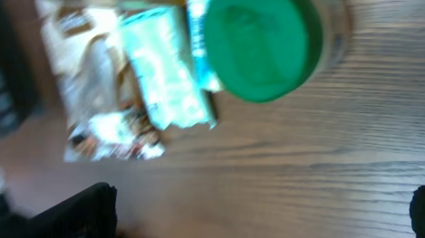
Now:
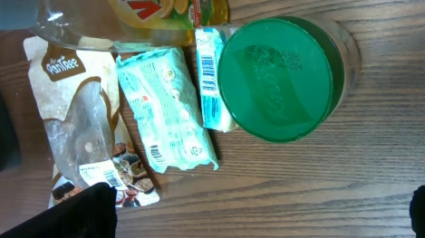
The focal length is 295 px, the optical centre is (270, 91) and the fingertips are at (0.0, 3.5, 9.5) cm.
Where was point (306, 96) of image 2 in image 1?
[282, 58]
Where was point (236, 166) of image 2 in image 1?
[231, 127]
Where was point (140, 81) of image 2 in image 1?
[142, 40]
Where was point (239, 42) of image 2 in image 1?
[220, 3]
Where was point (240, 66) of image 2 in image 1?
[221, 27]
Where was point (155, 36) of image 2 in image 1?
out of view
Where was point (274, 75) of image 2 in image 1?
[252, 37]
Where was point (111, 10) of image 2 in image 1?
out of view
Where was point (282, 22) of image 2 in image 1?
out of view
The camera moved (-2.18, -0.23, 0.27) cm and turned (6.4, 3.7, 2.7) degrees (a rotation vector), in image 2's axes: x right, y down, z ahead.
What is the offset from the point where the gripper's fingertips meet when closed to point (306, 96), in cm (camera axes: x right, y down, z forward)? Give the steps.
Same point in image 1: (282, 58)
Lens distortion: small
Corrected for the turn = (282, 58) rotated by (-6.4, -3.7, -2.7) degrees = (262, 91)
Parallax in x = 262 - 306 = -44 px
Pixels from centre = 262 - 270 = -8 px
Depth = (focal length * move right - pixels from centre * move ahead) / parallax = (295 * (-2.18) - (-8) * 0.27) / (-44) = (-643.1 - (-2.16)) / (-44) = -640.94 / (-44) = 14.6 cm
Right of the camera = (x - centre x) * depth / focal length = (306 - 270) * 14.6 / 295 = 1.8 cm
Down from the camera = (y - centre y) * depth / focal length = (96 - 91) * 14.6 / 295 = 0.2 cm
Offset = (right, down, depth) - fingertips = (1.8, 0.2, 14.6) - (0.0, 3.5, 9.5) = (1.8, -3.3, 5.1) cm
Would closing now pinch that exact spot? no
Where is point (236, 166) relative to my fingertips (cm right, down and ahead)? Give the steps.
Same point in image 1: (231, 127)
Lens distortion: small
Corrected for the turn = (231, 127) rotated by (-6.4, -3.7, -2.7) degrees = (213, 164)
Parallax in x = 213 - 236 = -23 px
Pixels from centre = 213 - 270 = -57 px
Depth = (focal length * move right - pixels from centre * move ahead) / parallax = (295 * (-2.18) - (-57) * 0.27) / (-23) = (-643.1 - (-15.39)) / (-23) = -627.71 / (-23) = 27.3 cm
Right of the camera = (x - centre x) * depth / focal length = (236 - 270) * 27.3 / 295 = -3.1 cm
Down from the camera = (y - centre y) * depth / focal length = (166 - 91) * 27.3 / 295 = 6.9 cm
Offset = (right, down, depth) - fingertips = (-3.1, 6.9, 27.3) - (0.0, 3.5, 9.5) = (-3.1, 3.4, 17.8) cm
Would closing now pinch that exact spot? no
